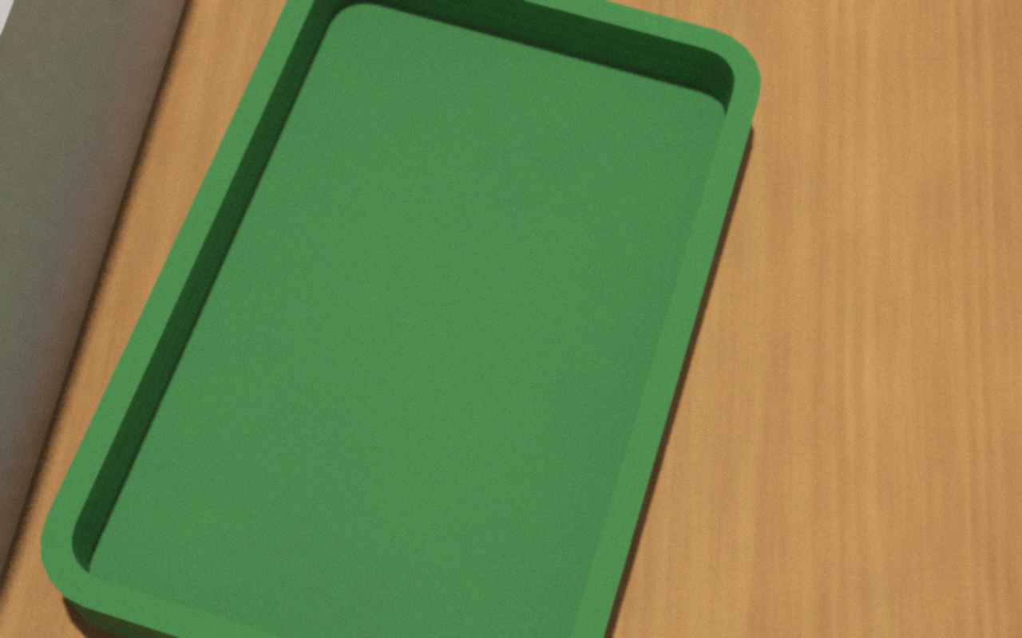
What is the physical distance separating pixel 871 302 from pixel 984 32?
75 mm

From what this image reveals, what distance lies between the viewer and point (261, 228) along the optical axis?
31.2 cm

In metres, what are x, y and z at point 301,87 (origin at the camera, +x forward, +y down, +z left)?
(0.327, -0.049, 0.045)

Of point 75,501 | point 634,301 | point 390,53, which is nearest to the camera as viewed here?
point 75,501

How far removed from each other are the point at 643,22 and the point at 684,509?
0.10 meters

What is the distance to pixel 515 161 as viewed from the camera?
32.0 cm

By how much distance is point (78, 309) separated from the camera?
0.990 feet

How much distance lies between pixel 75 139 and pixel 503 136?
8.8cm

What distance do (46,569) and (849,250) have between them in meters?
0.17

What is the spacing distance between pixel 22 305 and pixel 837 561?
0.16 meters

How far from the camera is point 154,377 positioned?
28.9 centimetres

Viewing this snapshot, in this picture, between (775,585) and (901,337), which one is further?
(901,337)

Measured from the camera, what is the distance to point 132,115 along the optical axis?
1.035ft

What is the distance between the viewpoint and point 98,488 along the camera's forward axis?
0.907 ft

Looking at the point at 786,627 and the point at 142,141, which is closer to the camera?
the point at 786,627

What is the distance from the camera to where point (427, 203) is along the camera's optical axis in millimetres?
315

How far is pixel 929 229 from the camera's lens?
31.8cm

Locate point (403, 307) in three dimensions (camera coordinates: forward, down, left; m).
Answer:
(0.305, -0.002, 0.021)

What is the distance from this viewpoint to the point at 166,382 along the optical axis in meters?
0.30

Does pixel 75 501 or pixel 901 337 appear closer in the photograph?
pixel 75 501

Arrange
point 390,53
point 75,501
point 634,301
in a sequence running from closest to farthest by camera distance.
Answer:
point 75,501
point 634,301
point 390,53

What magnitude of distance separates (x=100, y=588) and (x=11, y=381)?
4.0 centimetres

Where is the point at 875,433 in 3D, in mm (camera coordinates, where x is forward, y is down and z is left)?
(298, 22, -71)
